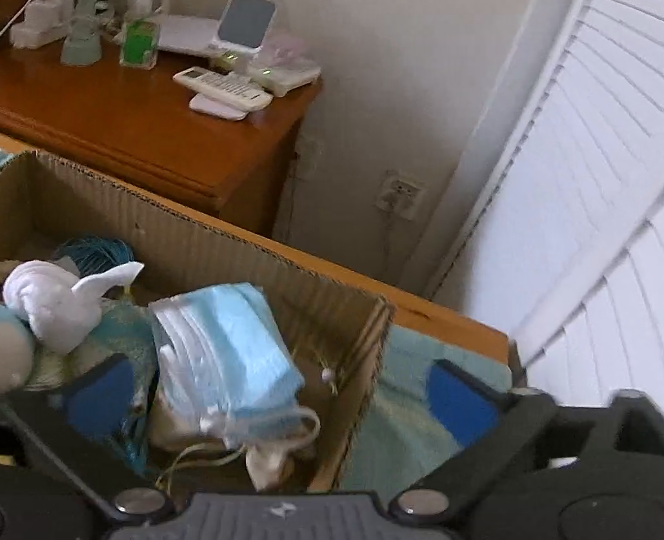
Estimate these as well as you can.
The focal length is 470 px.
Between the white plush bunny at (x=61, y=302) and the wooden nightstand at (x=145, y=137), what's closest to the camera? the white plush bunny
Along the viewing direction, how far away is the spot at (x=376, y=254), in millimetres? 988 millimetres
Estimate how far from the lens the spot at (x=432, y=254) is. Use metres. 0.927 metres
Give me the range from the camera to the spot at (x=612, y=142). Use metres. 0.387 metres
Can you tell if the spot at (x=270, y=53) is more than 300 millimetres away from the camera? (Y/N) Y
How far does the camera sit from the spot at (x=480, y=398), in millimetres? 113 millimetres
